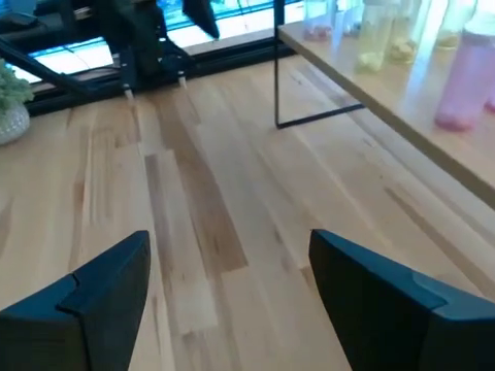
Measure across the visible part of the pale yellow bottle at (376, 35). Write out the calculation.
Physical size ≈ 2.4 cm
Endpoints: (360, 33), (389, 37)
Size in pixels = sqrt((389 - 360)^2 + (37 - 33)^2) = 29 px
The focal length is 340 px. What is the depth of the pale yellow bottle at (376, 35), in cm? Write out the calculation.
Distance from the camera = focal length * physical size / size in pixels = 340 * 2.4 / 29 = 28.1 cm
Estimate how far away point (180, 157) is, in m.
0.48
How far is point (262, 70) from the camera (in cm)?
65.2
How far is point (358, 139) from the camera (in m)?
0.46
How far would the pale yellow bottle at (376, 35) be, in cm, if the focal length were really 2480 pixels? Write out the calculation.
Distance from the camera = focal length * physical size / size in pixels = 2480 * 2.4 / 29 = 205.2 cm
